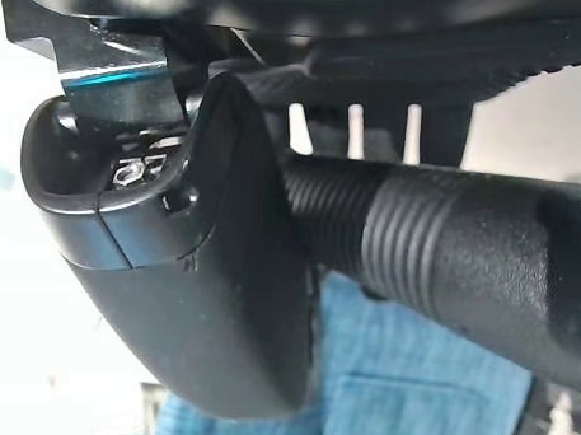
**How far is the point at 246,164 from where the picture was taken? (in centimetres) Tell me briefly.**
Somewhere near 6.6 cm.

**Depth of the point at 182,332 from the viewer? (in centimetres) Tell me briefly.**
Its depth is about 6.8 cm.

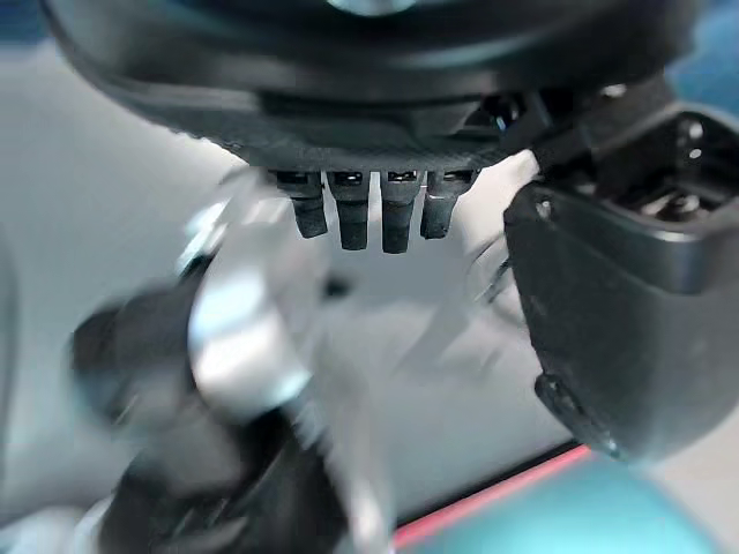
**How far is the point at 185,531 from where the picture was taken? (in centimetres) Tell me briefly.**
Somewhere near 13.6 cm.

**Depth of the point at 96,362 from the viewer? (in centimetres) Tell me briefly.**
Its depth is about 13.7 cm.

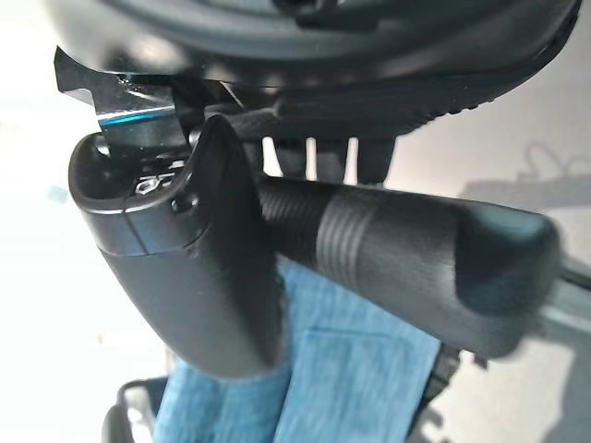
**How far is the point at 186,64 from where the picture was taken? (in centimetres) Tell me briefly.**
Somewhere near 5.1 cm.

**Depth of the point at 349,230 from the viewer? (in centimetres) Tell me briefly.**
Its depth is about 7.5 cm.

